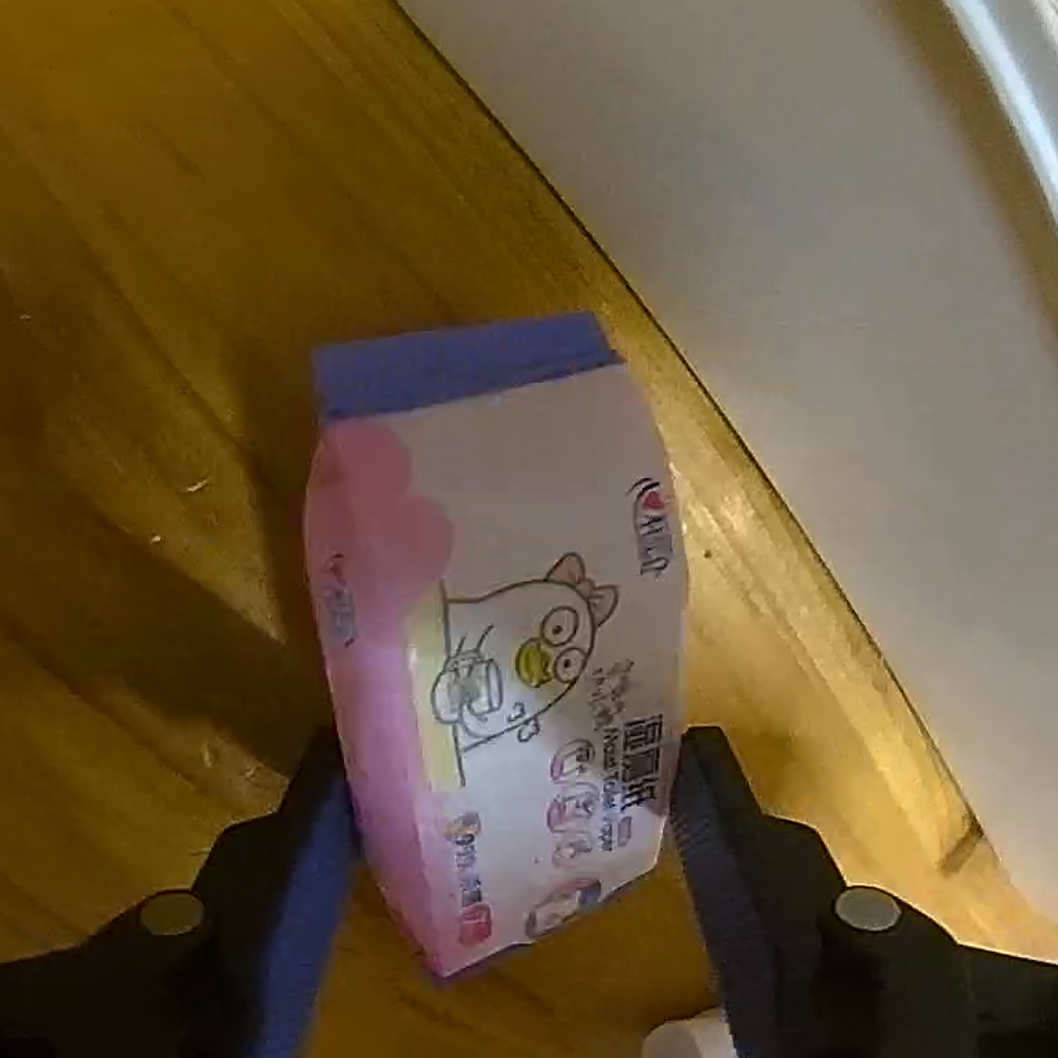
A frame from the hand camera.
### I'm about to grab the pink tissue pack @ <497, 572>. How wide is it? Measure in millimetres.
About 45 mm across.

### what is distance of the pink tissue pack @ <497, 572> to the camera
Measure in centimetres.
It's roughly 9.4 cm from the lens.

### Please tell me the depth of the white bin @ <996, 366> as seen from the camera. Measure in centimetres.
9.1 cm, roughly.

